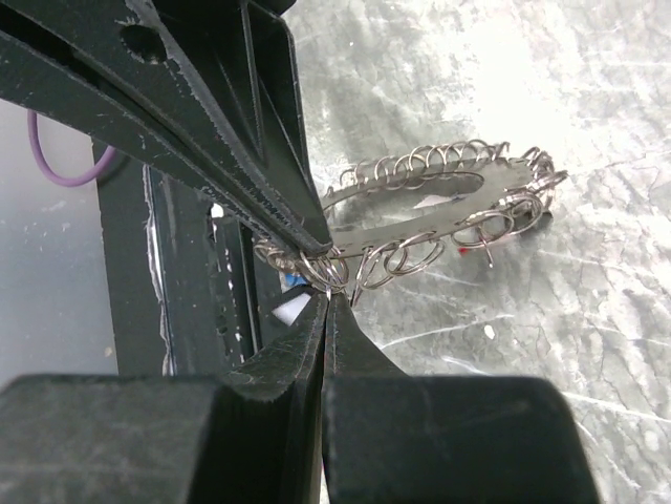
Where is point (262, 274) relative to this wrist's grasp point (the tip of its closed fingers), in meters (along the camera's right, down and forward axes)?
(-0.054, 0.000, 0.153)

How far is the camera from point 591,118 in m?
0.24

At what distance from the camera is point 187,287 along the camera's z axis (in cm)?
31.7

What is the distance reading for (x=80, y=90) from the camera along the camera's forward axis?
0.314 feet

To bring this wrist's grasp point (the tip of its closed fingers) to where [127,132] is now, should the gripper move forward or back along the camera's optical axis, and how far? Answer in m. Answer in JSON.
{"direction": "back", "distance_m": 0.043}

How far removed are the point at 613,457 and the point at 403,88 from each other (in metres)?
0.25

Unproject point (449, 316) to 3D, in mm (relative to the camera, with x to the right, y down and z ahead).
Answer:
(66, 41, 257)

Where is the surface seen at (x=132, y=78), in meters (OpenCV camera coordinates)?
(-0.049, -0.040, 0.094)

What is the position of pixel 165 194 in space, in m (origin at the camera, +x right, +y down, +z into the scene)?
(-0.142, -0.044, 0.327)

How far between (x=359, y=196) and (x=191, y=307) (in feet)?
0.51

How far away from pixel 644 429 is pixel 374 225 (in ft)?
0.62

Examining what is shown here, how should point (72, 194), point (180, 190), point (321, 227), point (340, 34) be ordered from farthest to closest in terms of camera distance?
point (72, 194), point (180, 190), point (340, 34), point (321, 227)

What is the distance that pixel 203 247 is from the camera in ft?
1.03

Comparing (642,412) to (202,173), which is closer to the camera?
(202,173)

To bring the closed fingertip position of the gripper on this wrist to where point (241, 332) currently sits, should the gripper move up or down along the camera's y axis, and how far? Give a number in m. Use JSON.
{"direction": "down", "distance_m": 0.042}

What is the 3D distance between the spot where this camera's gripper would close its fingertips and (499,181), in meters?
0.09

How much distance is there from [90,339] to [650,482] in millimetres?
400

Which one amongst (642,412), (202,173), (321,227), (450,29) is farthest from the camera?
(450,29)

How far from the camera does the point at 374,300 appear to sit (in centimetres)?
27.2

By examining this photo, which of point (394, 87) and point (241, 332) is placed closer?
point (394, 87)

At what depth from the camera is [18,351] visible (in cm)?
37.1

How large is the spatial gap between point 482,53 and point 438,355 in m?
0.19

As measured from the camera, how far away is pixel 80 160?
14.12 inches

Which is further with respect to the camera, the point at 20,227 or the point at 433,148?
the point at 20,227

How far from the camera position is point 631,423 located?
0.731 ft

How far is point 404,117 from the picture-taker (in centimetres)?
27.3
